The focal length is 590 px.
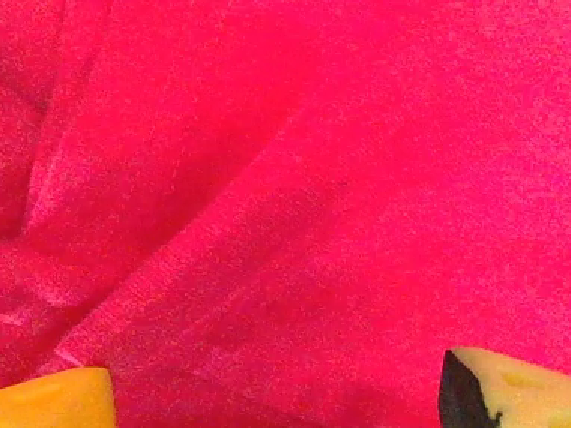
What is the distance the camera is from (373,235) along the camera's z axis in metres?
0.125

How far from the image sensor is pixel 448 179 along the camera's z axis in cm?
12.4

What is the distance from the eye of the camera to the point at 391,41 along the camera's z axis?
4.61 inches

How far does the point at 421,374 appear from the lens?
0.431 ft

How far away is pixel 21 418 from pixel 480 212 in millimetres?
95

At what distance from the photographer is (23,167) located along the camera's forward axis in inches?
4.44

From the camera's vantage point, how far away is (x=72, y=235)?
0.116 m

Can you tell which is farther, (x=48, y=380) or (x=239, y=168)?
(x=239, y=168)

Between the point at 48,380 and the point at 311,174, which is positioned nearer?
the point at 48,380

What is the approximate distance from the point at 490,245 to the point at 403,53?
4.6 centimetres

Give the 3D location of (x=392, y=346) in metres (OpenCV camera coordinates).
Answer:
(0.023, 0.028, 0.130)

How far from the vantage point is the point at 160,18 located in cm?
11.1

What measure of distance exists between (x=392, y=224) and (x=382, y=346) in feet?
0.087

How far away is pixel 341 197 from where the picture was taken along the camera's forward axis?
121 millimetres

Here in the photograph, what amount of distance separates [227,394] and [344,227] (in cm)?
4.3

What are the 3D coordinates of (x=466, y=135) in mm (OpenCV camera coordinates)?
(37, -16, 122)

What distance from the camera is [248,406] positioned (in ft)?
0.425

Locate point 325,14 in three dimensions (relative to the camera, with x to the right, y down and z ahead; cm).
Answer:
(0.8, -4.0, 11.6)

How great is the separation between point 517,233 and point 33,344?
10.3 cm

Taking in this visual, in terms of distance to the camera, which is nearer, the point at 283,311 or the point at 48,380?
the point at 48,380

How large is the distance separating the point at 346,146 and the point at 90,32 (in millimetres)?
55
